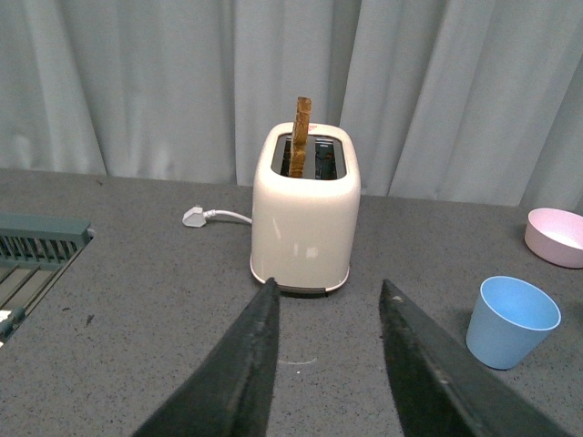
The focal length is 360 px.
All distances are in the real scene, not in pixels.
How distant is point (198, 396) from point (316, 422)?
33.2cm

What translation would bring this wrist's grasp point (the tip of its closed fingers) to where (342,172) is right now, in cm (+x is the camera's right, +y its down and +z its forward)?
(5.3, -8.3, 33.5)

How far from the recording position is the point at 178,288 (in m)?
0.486

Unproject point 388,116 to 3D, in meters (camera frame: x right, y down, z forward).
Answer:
(0.175, -0.192, 0.650)

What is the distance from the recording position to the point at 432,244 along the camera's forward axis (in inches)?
23.72

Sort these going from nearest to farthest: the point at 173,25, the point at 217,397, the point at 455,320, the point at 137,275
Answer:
the point at 217,397 < the point at 455,320 < the point at 137,275 < the point at 173,25

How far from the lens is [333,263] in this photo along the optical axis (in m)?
0.455

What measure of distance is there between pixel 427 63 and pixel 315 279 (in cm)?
41.1

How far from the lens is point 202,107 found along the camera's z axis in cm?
66.2

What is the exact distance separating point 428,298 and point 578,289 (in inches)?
9.33

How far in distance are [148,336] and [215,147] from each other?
400 mm

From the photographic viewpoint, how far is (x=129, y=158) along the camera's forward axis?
28.99 inches

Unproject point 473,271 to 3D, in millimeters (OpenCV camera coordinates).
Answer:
(277, 73, 550)

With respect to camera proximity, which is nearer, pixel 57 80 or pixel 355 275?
pixel 355 275

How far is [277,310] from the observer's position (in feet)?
0.300

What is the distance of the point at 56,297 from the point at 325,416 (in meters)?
0.364

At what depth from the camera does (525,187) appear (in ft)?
2.307

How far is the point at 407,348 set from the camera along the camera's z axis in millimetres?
79

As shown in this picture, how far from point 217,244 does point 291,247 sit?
0.177 m

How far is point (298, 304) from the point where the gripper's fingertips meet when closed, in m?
0.381

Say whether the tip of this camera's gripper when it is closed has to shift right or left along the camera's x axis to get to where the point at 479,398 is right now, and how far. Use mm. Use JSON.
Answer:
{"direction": "right", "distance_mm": 23}

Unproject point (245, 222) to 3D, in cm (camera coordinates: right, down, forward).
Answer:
(-7.8, -0.2, 62.4)

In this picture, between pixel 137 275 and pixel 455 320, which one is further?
pixel 137 275

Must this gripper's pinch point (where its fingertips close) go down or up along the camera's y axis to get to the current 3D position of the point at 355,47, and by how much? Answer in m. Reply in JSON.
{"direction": "up", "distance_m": 0.305}

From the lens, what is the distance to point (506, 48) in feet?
1.874

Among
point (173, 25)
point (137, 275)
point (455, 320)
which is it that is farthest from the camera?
point (173, 25)

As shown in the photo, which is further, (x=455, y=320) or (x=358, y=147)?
(x=358, y=147)
